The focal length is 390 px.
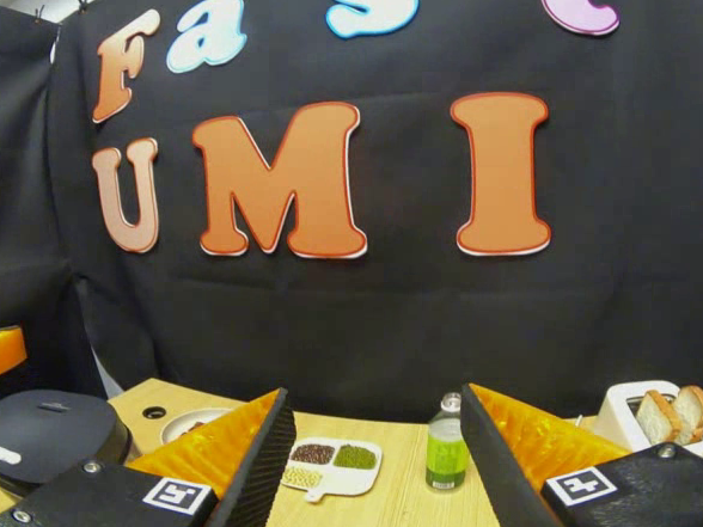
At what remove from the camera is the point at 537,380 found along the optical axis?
25.57 inches

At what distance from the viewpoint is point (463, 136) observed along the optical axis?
0.597 meters

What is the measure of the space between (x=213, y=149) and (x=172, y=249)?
0.914ft

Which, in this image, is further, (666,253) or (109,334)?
(109,334)

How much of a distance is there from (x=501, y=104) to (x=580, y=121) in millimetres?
148

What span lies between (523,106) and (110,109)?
985mm

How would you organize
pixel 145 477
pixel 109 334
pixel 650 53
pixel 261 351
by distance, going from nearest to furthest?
pixel 145 477, pixel 650 53, pixel 261 351, pixel 109 334

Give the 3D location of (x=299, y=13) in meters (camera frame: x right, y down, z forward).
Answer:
(-0.113, -0.564, 0.616)

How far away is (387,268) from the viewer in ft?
2.251

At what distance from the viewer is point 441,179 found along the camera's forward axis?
2.047 ft

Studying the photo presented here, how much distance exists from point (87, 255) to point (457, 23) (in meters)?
1.127

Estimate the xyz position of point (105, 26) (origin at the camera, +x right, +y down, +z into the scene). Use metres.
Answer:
(-0.755, -0.762, 0.755)

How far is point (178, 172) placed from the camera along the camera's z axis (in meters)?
0.774

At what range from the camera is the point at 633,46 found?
468mm

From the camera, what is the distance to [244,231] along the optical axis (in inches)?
29.51

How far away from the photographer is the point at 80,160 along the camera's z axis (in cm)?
86.4

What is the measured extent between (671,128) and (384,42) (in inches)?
22.83

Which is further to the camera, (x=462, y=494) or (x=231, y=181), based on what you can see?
(x=231, y=181)

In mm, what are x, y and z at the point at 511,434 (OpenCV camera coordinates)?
(49, 64, 105)

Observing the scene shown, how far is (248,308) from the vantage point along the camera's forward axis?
79.2 centimetres

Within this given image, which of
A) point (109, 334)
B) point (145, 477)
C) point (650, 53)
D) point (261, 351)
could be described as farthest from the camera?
point (109, 334)

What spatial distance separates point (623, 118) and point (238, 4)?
84.0cm

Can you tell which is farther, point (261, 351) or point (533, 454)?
point (261, 351)
